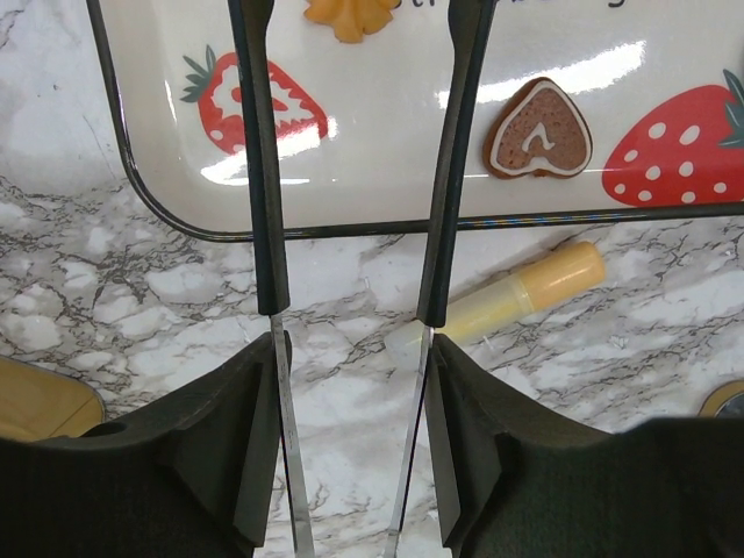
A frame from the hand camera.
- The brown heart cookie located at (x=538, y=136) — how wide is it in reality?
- The brown heart cookie located at (x=538, y=136): about 1.7 inches.
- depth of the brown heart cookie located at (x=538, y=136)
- Approximately 8.2 inches.
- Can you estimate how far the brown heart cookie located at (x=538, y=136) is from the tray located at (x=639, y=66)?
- It's about 2.2 inches.
